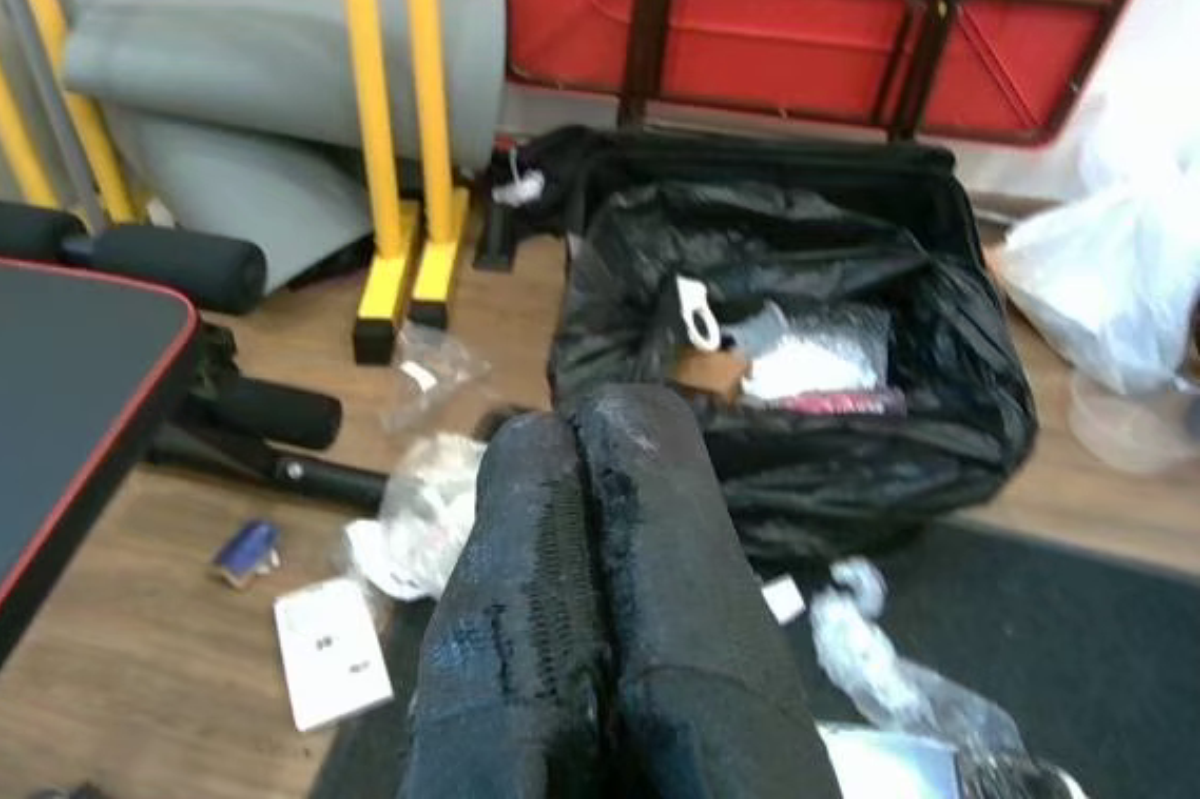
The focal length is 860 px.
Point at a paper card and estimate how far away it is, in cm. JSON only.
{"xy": [330, 650], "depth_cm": 88.2}
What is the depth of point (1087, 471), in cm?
110.4
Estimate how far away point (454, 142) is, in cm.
126.0
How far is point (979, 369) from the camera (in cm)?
92.2
